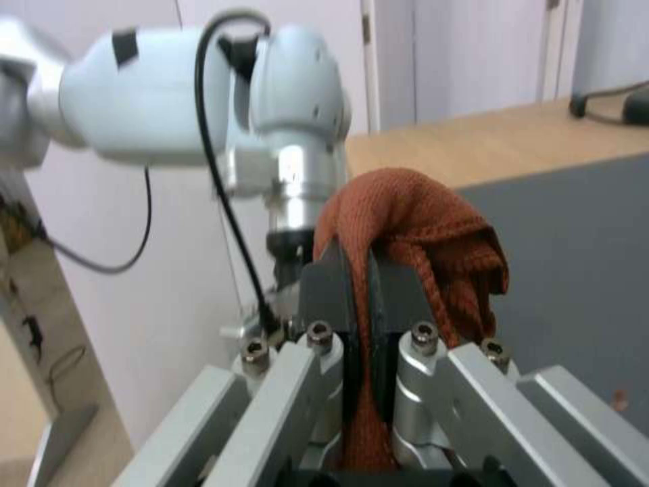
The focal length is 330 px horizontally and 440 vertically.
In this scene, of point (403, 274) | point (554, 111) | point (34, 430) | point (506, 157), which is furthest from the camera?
point (34, 430)

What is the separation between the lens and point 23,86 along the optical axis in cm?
34.7

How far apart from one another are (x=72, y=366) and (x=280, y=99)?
1763 mm

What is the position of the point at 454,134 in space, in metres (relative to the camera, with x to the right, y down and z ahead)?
(0.237, -0.149, 0.598)

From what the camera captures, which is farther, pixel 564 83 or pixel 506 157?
pixel 564 83

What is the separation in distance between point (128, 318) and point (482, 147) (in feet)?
2.965

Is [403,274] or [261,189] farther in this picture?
[261,189]

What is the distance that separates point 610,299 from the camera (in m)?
0.226

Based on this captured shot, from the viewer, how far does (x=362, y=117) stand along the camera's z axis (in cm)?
75.6

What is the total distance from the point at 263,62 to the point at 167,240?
654 millimetres

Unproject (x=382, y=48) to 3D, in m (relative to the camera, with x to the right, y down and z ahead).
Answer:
(0.136, -0.339, 0.759)

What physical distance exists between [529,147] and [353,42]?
0.394 metres

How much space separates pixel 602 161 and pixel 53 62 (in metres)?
0.631

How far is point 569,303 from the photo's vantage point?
0.228 meters

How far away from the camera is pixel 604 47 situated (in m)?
0.766

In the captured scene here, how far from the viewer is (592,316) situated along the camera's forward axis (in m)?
0.216

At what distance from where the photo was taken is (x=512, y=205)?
345mm

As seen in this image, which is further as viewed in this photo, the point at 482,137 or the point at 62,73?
the point at 482,137

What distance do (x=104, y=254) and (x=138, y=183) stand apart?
175mm

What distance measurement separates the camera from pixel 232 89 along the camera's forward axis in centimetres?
31.5

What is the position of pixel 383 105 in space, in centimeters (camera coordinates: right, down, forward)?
(14.3, -25.0, 79.2)

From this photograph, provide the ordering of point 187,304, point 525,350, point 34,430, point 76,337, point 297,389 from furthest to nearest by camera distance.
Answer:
point 76,337 > point 34,430 > point 187,304 > point 525,350 > point 297,389

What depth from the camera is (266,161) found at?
0.958ft
